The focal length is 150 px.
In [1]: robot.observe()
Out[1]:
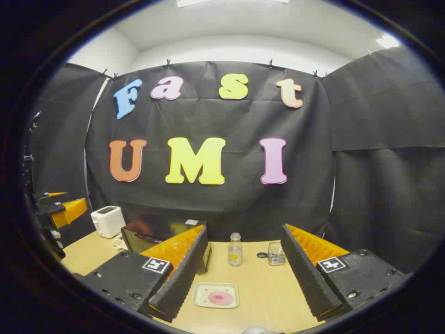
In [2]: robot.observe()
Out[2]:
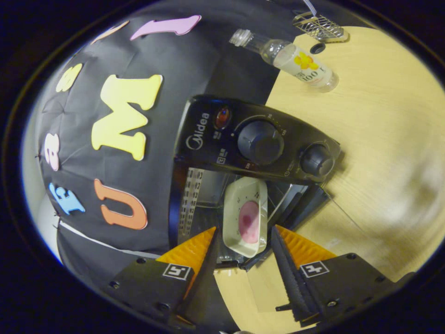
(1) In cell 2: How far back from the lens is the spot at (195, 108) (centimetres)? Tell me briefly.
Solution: About 9.1 centimeters.
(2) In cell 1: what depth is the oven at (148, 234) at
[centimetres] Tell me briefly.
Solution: Close to 45.8 centimeters.
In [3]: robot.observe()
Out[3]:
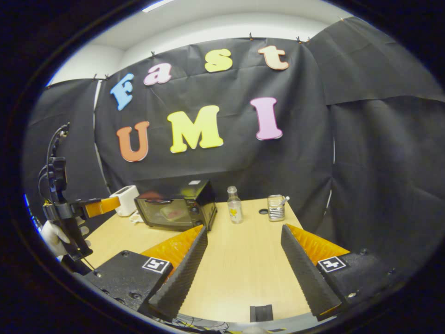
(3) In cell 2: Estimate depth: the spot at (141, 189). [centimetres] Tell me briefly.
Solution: Close to 57.3 centimeters.
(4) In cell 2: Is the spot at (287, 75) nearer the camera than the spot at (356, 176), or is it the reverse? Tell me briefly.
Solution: The spot at (356, 176) is closer.
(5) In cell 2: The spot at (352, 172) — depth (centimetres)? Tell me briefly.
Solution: Estimated at 13.7 centimeters.
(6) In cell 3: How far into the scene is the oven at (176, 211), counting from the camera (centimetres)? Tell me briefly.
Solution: 58.6 centimeters, roughly.
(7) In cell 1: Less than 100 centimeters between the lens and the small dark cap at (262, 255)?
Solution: Yes
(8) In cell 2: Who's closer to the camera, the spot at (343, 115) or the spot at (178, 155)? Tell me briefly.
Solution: The spot at (178, 155), I think.
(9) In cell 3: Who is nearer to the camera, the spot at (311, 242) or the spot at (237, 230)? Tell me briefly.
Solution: I'd say the spot at (311, 242).
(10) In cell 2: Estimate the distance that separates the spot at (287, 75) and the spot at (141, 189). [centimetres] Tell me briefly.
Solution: Straight line: 71.3 centimeters.
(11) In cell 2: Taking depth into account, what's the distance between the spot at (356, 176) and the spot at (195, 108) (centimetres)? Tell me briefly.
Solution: The distance is about 19.9 centimeters.
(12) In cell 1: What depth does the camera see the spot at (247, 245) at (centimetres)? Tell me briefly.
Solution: 68.9 centimeters or so.
